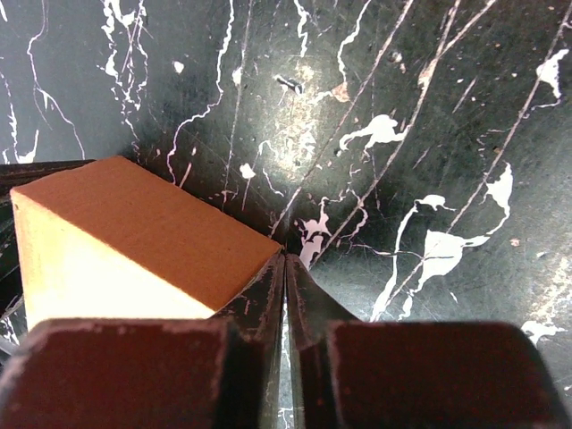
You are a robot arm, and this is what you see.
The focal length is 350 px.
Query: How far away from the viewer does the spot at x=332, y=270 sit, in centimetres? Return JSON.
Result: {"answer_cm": 14.5}
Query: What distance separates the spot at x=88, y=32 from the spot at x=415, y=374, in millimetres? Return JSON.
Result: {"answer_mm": 178}
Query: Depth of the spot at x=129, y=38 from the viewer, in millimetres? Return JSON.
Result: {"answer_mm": 141}
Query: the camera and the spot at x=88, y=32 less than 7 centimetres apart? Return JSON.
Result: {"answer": false}
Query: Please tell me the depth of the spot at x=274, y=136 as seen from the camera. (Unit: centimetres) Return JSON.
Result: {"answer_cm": 13.2}
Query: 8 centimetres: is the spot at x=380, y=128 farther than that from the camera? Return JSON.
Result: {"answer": true}
